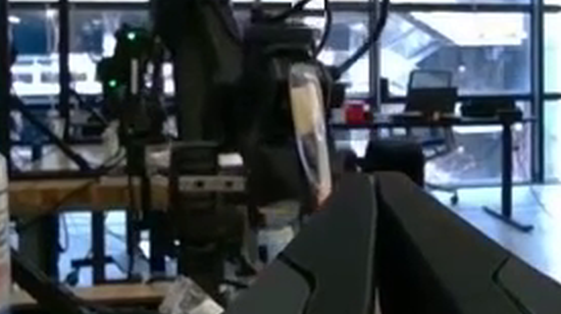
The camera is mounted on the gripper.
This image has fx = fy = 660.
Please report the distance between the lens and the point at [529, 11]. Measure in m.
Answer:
4.929m.
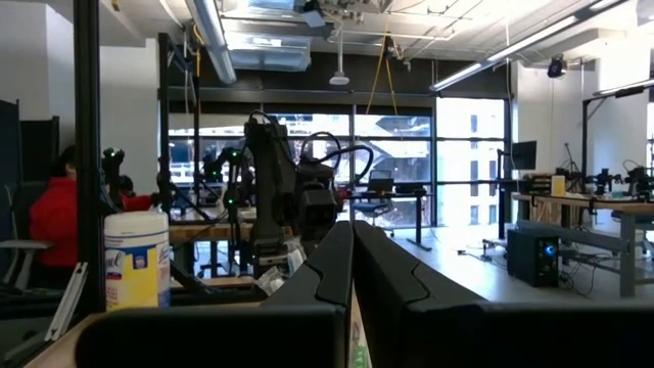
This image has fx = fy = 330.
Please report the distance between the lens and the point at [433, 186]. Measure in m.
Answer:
5.138m.
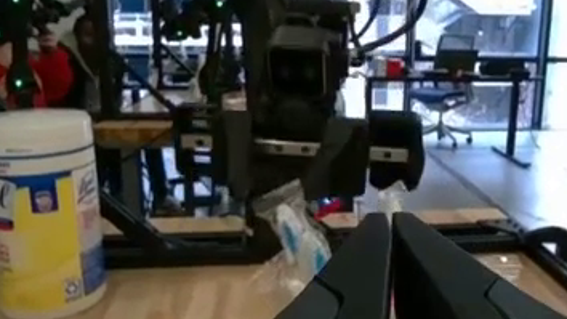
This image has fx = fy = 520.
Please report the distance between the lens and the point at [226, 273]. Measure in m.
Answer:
0.676m.
